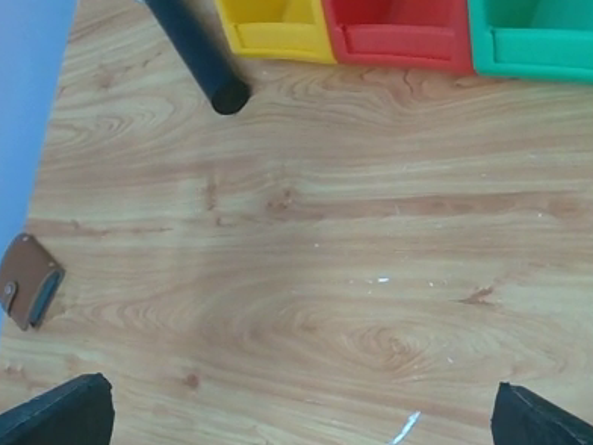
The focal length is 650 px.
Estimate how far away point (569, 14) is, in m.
0.413
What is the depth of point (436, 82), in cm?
46.9
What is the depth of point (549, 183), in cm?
40.4
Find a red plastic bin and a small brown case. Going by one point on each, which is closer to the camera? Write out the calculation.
Red plastic bin: pixel (395, 8), depth ≈ 49.3 cm
Small brown case: pixel (31, 273), depth ≈ 71.5 cm
Depths: 49.3 < 71.5
Closer: red plastic bin
